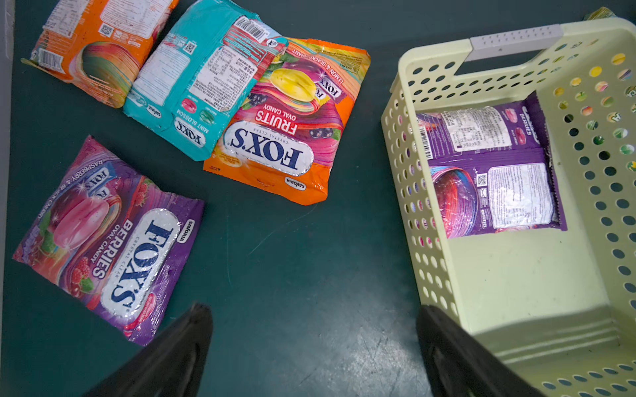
(1) Tell me how far the end effector's fingertips are from the purple bag at pixel (x=109, y=240). Reply in plain English.
Solution: About 21.8 cm from the purple bag at pixel (x=109, y=240).
(2) Tell me how far the end effector's fingertips are from the teal bag at pixel (x=206, y=65). Reply in plain English.
Solution: About 25.0 cm from the teal bag at pixel (x=206, y=65).
(3) Tell me how far the end effector's fingertips are from the orange bag at pixel (x=277, y=145). Reply in plain English.
Solution: About 16.8 cm from the orange bag at pixel (x=277, y=145).
